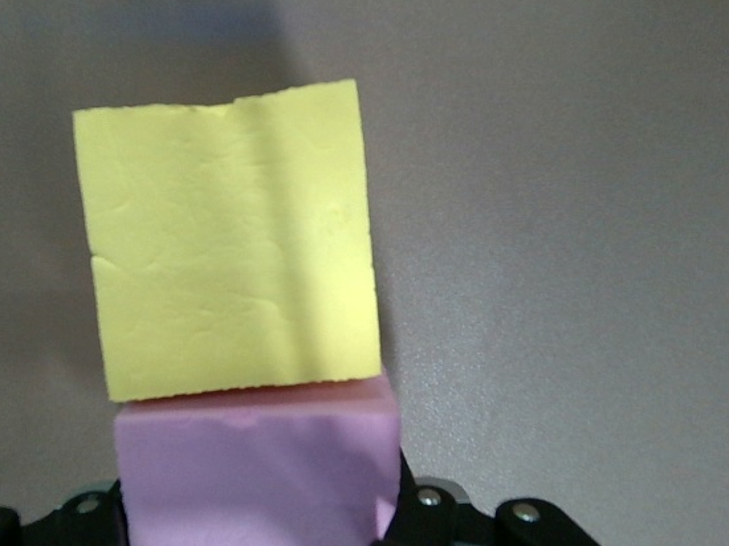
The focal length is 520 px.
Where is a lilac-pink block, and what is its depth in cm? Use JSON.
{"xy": [261, 480], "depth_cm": 11.3}
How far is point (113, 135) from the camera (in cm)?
10.9
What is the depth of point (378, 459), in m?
0.113
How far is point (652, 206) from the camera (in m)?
0.168
